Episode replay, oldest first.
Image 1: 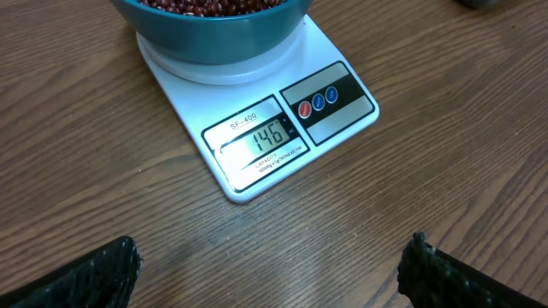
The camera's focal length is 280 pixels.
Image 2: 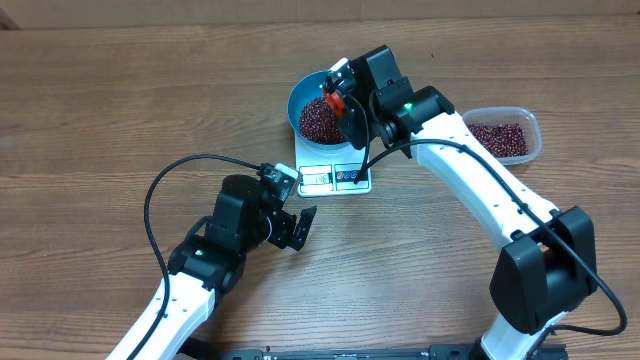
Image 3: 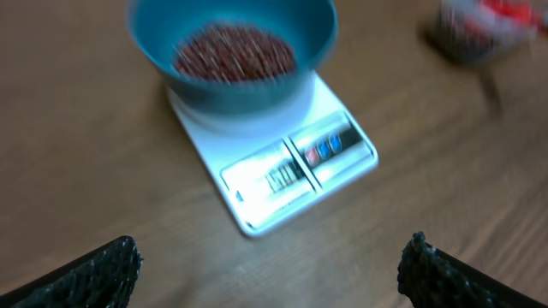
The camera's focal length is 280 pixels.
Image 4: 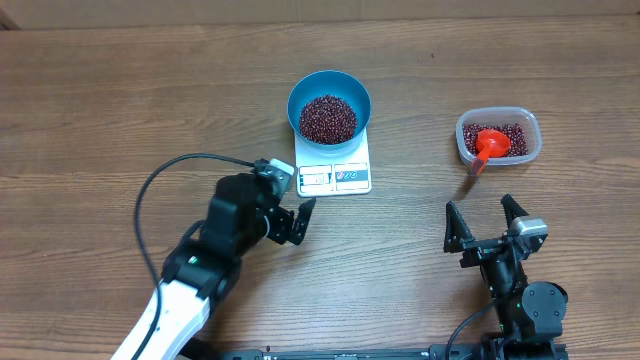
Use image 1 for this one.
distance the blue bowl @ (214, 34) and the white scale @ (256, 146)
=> Roughly 8.7cm
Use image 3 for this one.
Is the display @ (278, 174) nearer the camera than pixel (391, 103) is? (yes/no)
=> Yes
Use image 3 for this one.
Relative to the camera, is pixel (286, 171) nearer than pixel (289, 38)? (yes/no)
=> Yes
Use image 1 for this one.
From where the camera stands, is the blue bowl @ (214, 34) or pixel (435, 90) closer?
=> The blue bowl @ (214, 34)
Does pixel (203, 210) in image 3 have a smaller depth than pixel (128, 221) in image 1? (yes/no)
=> No
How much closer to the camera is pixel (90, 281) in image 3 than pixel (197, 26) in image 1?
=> 8.0cm
